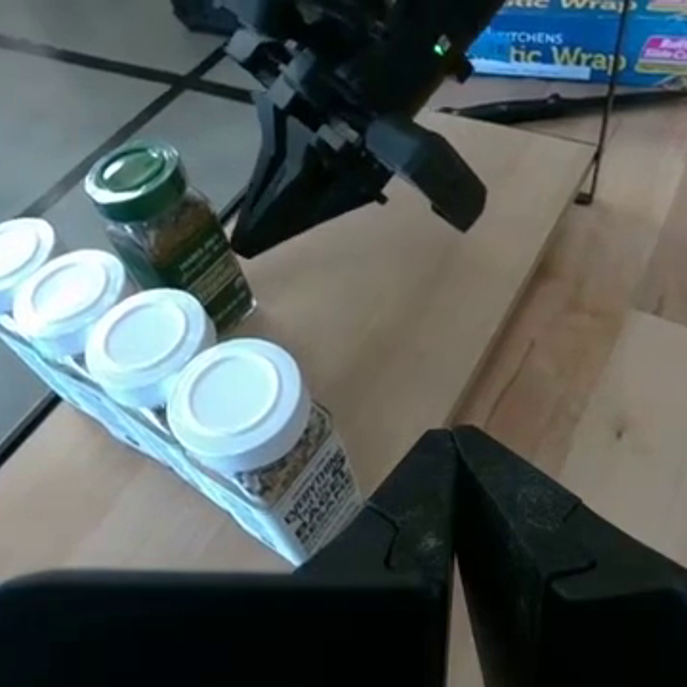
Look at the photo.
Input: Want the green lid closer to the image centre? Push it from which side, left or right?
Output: Left.
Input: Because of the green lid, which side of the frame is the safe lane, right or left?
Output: Right.
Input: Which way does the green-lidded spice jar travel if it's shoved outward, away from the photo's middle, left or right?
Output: Left.
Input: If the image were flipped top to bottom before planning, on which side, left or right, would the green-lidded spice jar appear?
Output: Left.
